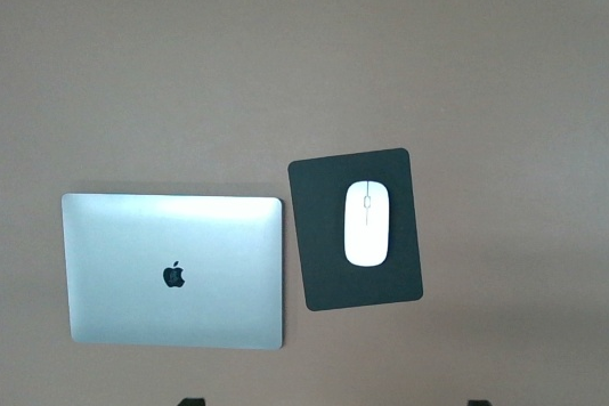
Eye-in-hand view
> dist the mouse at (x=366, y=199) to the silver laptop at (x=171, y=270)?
28.8 centimeters
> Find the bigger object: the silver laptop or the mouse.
the silver laptop
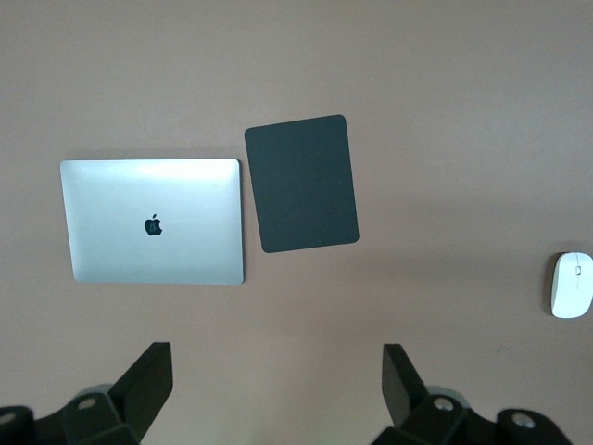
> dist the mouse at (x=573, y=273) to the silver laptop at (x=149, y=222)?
69.5 centimeters
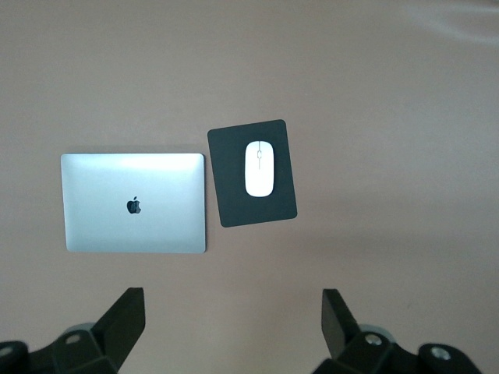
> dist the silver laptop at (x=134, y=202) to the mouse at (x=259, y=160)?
27.8 centimeters
